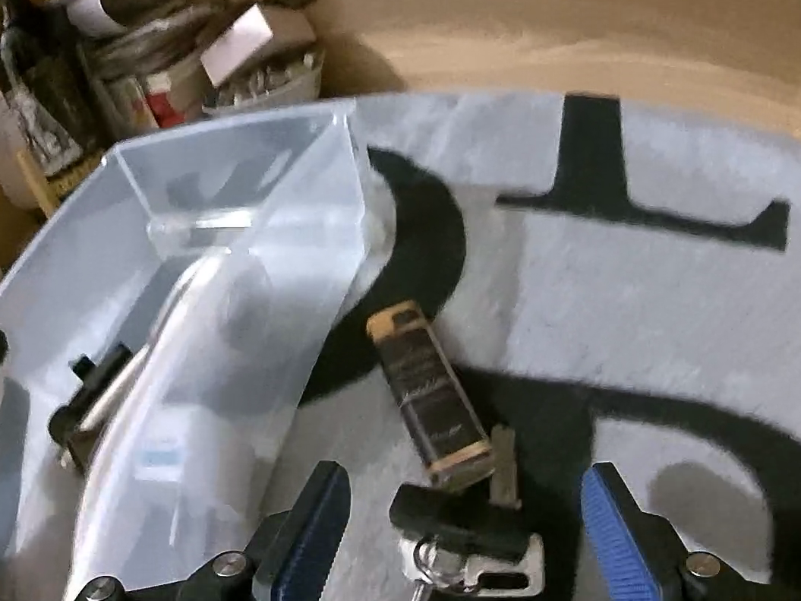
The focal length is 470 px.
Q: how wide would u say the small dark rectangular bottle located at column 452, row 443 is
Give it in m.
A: Approximately 0.023 metres
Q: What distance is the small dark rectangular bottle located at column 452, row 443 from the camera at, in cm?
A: Approximately 15.2 centimetres
